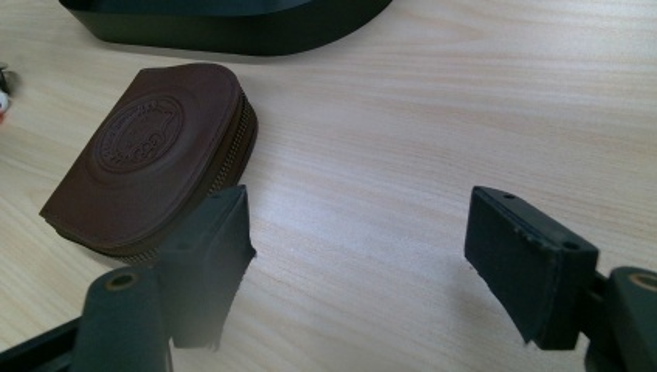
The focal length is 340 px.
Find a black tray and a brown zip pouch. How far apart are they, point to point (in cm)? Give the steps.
Black tray: pixel (254, 27), depth ≈ 19.4 cm
Brown zip pouch: pixel (165, 154), depth ≈ 15.4 cm
Gap in the image plane ≈ 8.4 cm
Depth gap = 19.4 − 15.4 = 4.0 cm
Straight-line distance = √(gap in the image plane² + depth gap²) = √(8.4² + 4.0²) = 9.3 cm
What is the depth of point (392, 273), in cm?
13.3
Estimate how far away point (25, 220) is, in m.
0.20
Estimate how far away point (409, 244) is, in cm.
13.7
